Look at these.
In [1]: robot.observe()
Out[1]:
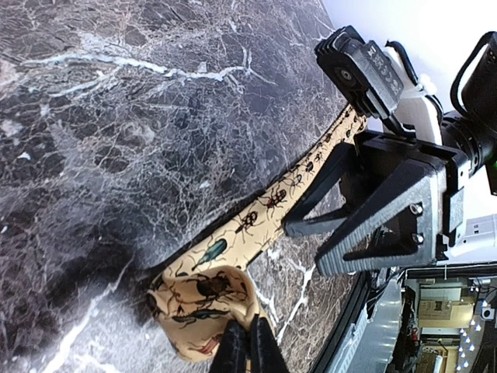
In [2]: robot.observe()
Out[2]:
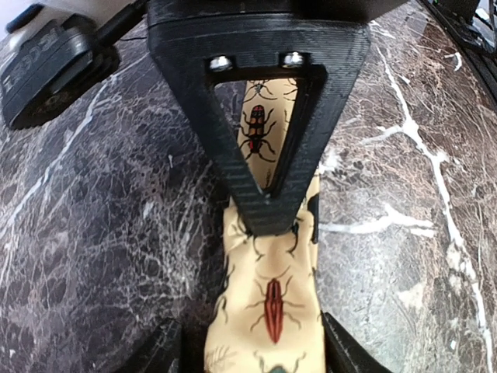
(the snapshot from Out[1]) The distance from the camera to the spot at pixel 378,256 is 137 mm.
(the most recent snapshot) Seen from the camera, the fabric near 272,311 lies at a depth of 76 mm.
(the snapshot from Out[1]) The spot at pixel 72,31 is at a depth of 114 mm.
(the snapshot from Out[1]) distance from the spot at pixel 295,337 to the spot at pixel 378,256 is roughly 159 mm
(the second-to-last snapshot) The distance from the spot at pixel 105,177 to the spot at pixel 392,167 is 171 mm.
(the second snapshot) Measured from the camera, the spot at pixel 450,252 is 106 mm away.
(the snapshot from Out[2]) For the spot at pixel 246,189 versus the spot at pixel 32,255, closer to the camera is the spot at pixel 246,189.
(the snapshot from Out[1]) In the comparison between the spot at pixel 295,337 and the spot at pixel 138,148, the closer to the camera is the spot at pixel 138,148.
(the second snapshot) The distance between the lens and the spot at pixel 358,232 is 115 mm.
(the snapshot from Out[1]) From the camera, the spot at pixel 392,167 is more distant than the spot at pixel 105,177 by 25 mm.
